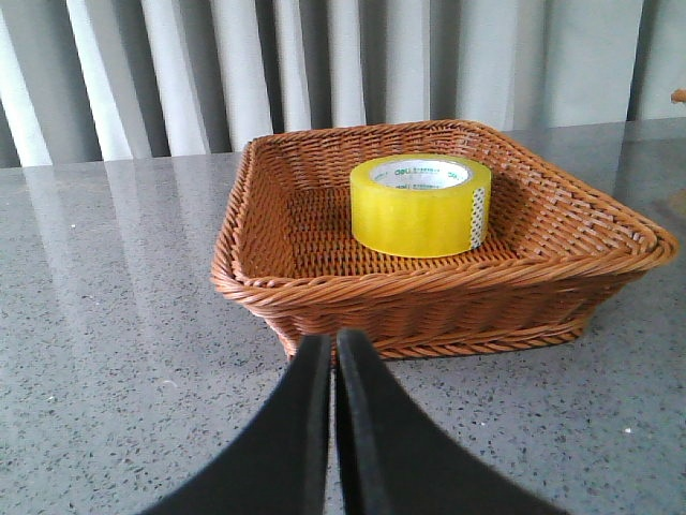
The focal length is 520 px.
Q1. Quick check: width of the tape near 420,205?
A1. Roughly 10.8 cm.

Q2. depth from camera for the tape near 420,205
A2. Looks like 37.9 cm.

